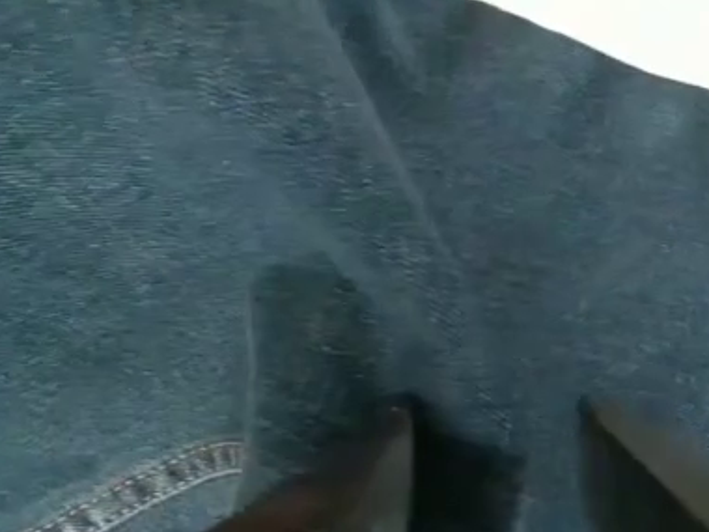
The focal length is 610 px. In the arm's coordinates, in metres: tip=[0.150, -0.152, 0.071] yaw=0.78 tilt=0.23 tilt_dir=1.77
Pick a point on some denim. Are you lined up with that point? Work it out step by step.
Denim: pixel (234, 206)
Spot straight below the gripper: (436, 336)
Error right in the image ≈ -0.044 m
Error up in the image ≈ 0.038 m
Image right, in the arm's axes = (cos(yaw), sin(yaw)) = (cos(0.78), sin(0.78)) = (0.711, 0.703)
Image up, in the arm's axes = (-sin(yaw), cos(yaw)) = (-0.703, 0.711)
Move = error right × image right + error up × image up = -0.044 × (0.711, 0.703) + 0.038 × (-0.703, 0.711) = (-0.058, -0.004) m
Goal = tip + move = (0.150, -0.152) + (-0.058, -0.004) = (0.092, -0.156) m
Length of the move = √((-0.058)² + (-0.004)²) = 0.058 m
Lined up (within 0.02 m)? 0.058 ≥ 0.02, so no
